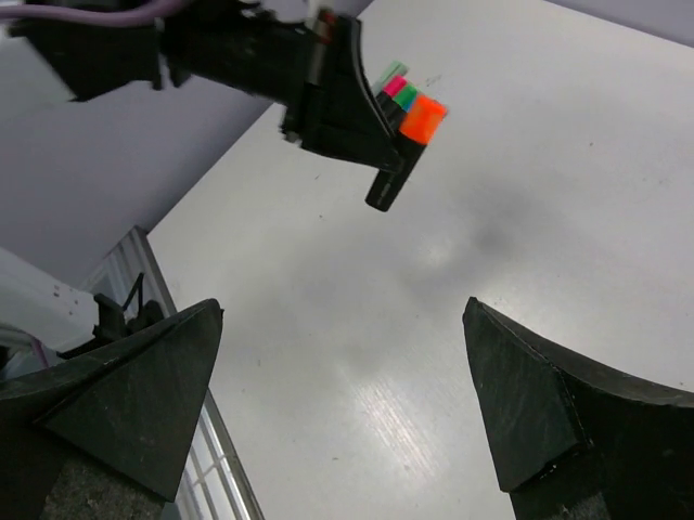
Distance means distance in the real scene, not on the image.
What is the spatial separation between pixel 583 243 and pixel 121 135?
0.710 metres

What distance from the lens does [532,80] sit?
53.3 centimetres

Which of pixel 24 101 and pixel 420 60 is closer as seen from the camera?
pixel 24 101

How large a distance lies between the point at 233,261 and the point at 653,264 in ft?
1.764

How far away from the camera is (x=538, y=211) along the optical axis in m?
0.465

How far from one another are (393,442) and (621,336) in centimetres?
24.4

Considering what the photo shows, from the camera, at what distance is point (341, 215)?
59.5 cm

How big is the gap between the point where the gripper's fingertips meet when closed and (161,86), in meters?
0.261

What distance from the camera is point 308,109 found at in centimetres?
32.6

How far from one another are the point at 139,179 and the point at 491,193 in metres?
0.620

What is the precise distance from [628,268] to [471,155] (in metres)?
0.222

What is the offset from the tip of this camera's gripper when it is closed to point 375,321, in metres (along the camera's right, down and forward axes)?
(0.029, 0.057, 0.358)

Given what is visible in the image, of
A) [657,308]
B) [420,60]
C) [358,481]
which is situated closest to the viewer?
[657,308]

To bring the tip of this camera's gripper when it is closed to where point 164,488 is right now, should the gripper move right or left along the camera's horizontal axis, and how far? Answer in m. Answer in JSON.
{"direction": "left", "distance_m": 0.043}

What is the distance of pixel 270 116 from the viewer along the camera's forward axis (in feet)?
2.501

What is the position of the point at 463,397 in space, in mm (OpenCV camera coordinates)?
(109, 140, 427)

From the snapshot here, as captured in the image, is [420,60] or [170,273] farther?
[170,273]

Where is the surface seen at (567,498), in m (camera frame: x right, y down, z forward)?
(0.039, 0.044, 0.078)

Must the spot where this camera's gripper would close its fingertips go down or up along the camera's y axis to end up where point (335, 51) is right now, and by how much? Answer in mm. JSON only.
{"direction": "up", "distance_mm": 168}

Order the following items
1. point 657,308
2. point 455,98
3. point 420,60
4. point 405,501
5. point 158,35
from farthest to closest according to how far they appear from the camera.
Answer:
1. point 420,60
2. point 455,98
3. point 405,501
4. point 657,308
5. point 158,35

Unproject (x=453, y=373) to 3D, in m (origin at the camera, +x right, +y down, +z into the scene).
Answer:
(0.102, 0.120, 0.441)

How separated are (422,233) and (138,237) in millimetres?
567

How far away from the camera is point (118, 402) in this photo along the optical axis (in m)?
0.087

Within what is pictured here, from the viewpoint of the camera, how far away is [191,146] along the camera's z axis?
786mm

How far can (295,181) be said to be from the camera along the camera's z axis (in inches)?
26.18

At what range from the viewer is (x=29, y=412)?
0.210 ft
